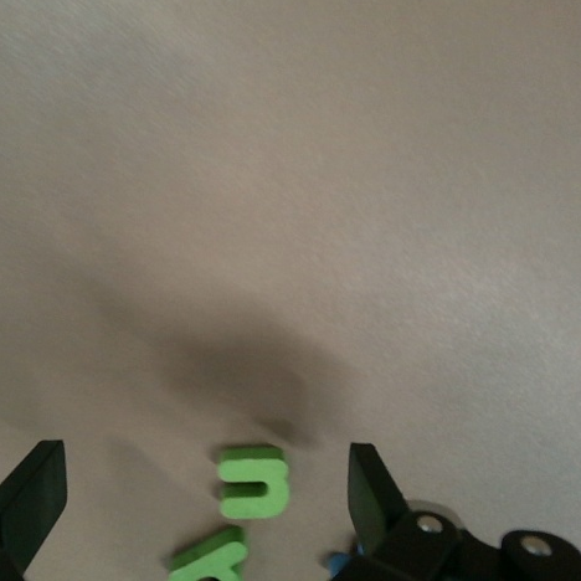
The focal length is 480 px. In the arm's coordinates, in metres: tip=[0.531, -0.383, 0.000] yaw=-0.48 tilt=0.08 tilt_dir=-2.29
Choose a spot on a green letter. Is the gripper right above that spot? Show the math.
Green letter: pixel (251, 482)
Spot straight below the gripper: (208, 460)
Gap right in the image ≈ 0.015 m
Gap up in the image ≈ -0.009 m
Image right, in the arm's axes = (cos(yaw), sin(yaw)) = (cos(-0.48), sin(-0.48)) = (0.887, -0.462)
Image up, in the arm's axes = (-sin(yaw), cos(yaw)) = (0.462, 0.887)
Move = gap right × image right + gap up × image up = 0.015 × (0.887, -0.462) + (-0.009) × (0.462, 0.887) = (0.009, -0.015) m
Target = tip + move = (0.531, -0.383) + (0.009, -0.015) = (0.540, -0.398) m
Length of the move = √(0.009² + (-0.015)²) = 0.017 m
Lined up (within 0.02 m)? 0.017 < 0.02, so yes
